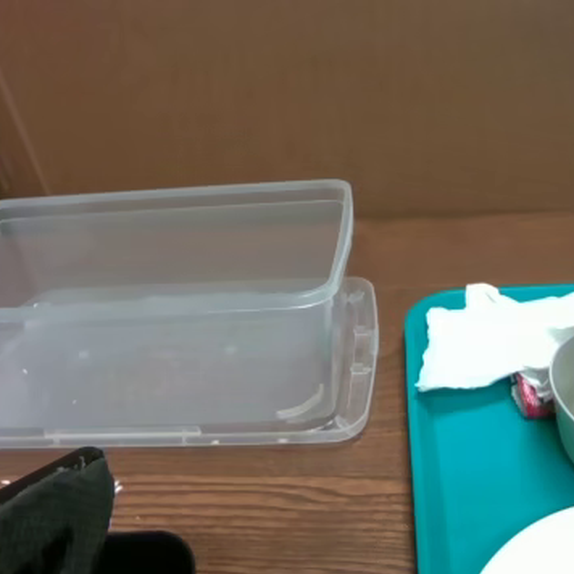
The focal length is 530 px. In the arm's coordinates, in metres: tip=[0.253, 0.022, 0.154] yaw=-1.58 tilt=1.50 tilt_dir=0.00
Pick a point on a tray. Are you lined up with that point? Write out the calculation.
Tray: at (497, 478)
Spot straight below the gripper: below the picture
Gap right in the picture ≈ 0.064 m
Gap up in the picture ≈ 0.133 m
Picture right, in the arm's axes = (cos(yaw), sin(yaw)) = (cos(-1.58), sin(-1.58)) = (-0.009, -1.000)
Picture up, in the arm's axes = (-sin(yaw), cos(yaw)) = (1.000, -0.009)
Move = gap right · picture right + gap up · picture up = 0.064 · (-0.009, -1.000) + 0.133 · (1.000, -0.009) = (0.132, -0.065) m
New position = tip + move = (0.253, 0.022) + (0.132, -0.065) = (0.385, -0.043) m
Length of the move = √(0.132² + (-0.065)²) = 0.147 m
Lined up (within 0.02 m)? 0.147 ≥ 0.02, so no
